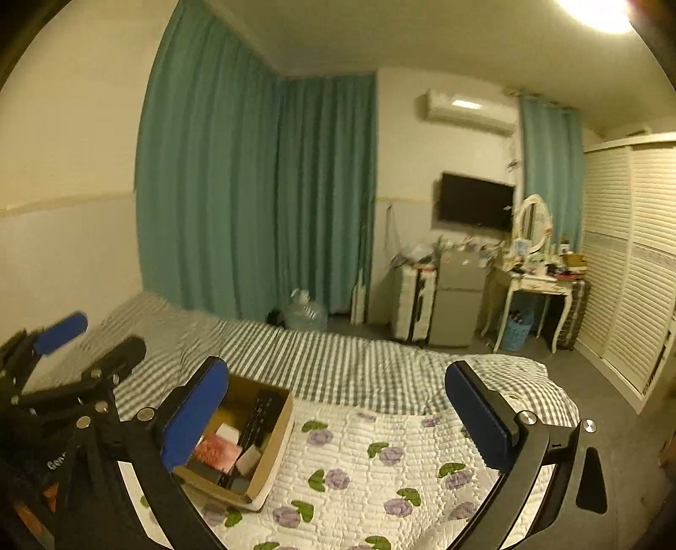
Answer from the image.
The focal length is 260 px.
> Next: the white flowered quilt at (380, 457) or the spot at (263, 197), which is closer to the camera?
The white flowered quilt at (380, 457)
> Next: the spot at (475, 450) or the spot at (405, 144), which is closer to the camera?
The spot at (475, 450)
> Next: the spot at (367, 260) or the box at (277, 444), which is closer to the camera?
The box at (277, 444)
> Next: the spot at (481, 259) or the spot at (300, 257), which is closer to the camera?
The spot at (481, 259)
